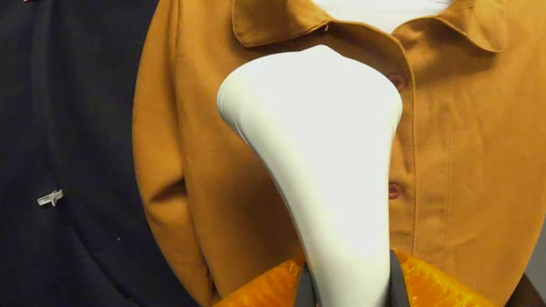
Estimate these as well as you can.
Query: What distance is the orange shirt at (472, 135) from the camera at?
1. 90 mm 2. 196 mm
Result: 2. 196 mm
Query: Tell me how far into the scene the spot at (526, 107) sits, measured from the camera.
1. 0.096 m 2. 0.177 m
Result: 2. 0.177 m
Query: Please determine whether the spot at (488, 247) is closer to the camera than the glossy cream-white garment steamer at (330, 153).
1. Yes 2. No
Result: 2. No
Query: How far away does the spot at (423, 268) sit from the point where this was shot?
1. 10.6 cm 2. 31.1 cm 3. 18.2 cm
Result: 1. 10.6 cm
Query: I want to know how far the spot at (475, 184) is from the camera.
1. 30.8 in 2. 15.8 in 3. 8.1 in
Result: 3. 8.1 in
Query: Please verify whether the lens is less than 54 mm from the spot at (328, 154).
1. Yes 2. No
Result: 2. No
